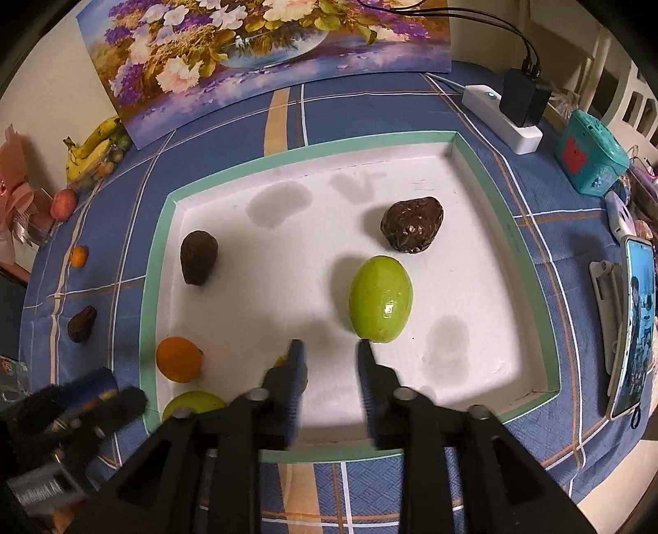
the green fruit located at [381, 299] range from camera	13.2 centimetres
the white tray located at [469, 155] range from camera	17.4 centimetres
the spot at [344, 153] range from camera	20.4 centimetres
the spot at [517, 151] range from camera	19.9 centimetres
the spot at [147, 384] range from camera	14.8 centimetres
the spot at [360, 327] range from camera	14.0 centimetres
